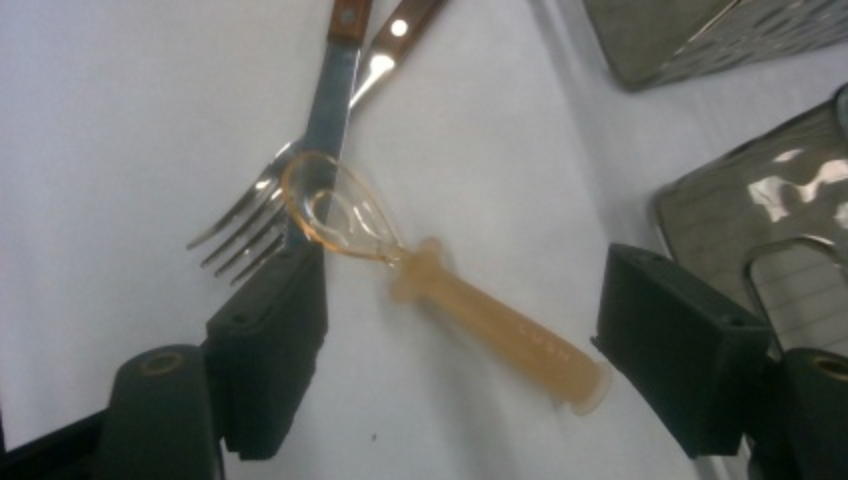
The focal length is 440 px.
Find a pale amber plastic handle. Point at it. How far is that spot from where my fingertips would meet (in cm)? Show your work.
Where the fingertips would meet: at (457, 265), depth ≈ 11.2 cm
Pale amber plastic handle: at (547, 357), depth ≈ 14.9 cm
Forward = object depth − fingertip depth = 14.9 − 11.2 = 3.7 cm
Right of the fingertips ≈ 3.4 cm
Down from the fingertips ≈ 3.4 cm
Total distance = √(forward² + right² + down²) = √(3.7² + 3.4² + 3.4²) = 6.1 cm
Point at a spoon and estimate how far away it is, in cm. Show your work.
Pixel: (331, 203)
Edges: (284, 170), (595, 405)
Span in pixels = √((595 − 284)² + (405 − 170)²) = 390 px
True span ≈ 14.4 cm
Distance = focal length × true span ÷ span in pixels = 440 × 14.4 ÷ 390 = 16.2 cm
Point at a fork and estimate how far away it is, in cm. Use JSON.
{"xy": [257, 207], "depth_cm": 15.8}
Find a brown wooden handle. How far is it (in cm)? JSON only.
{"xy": [343, 21], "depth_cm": 16.8}
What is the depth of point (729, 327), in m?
0.066
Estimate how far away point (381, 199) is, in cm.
16.7
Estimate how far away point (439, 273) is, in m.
0.151
